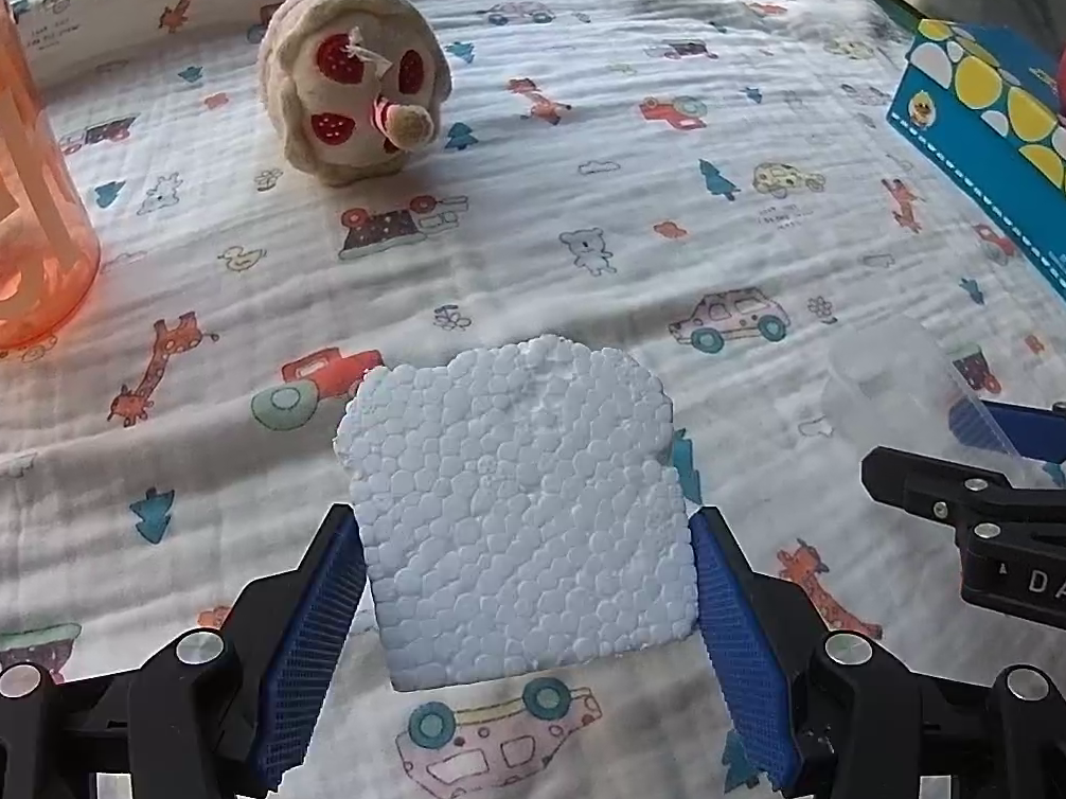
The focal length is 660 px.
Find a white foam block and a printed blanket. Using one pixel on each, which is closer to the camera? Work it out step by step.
White foam block: pixel (522, 504), depth ≈ 11.1 cm
Printed blanket: pixel (627, 262), depth ≈ 26.4 cm
Depths: 11.1 < 26.4
Closer: white foam block
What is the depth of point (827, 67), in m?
0.43
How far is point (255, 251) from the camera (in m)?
0.24
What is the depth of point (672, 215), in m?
0.29
